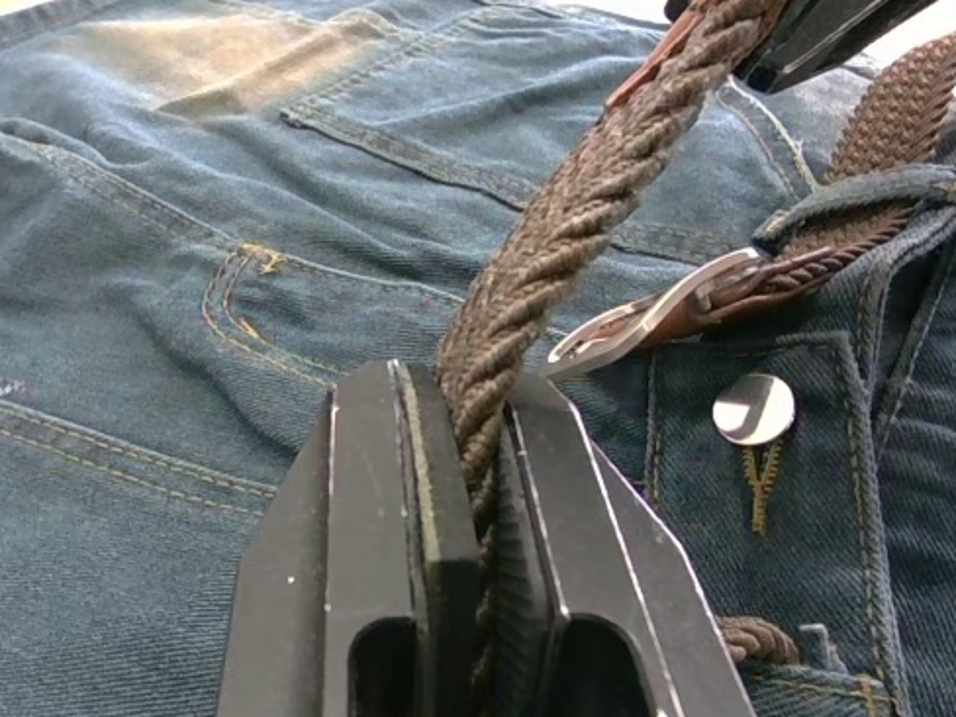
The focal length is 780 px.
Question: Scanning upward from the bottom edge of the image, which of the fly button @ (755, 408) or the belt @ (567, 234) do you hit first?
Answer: The fly button

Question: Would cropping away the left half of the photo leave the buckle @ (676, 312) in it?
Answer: Yes

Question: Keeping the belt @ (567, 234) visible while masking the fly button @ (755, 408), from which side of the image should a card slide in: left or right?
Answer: Right

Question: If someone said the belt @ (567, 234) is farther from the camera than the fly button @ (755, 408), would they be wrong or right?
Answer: Wrong

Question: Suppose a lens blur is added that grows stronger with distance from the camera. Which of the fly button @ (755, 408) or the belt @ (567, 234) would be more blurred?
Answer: The fly button

